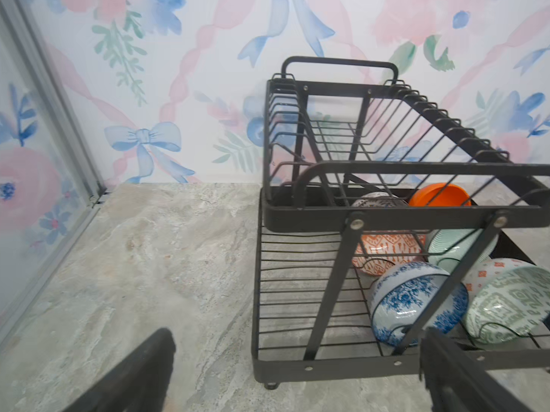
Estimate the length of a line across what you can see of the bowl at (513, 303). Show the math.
Physical size ≈ 12.2 cm
Edges: (474, 337), (548, 272)
Size in the image = √((548 - 474)² + (337 - 272)²) = 98 px
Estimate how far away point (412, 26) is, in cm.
46.2
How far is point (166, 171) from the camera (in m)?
0.561
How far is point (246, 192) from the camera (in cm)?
56.1
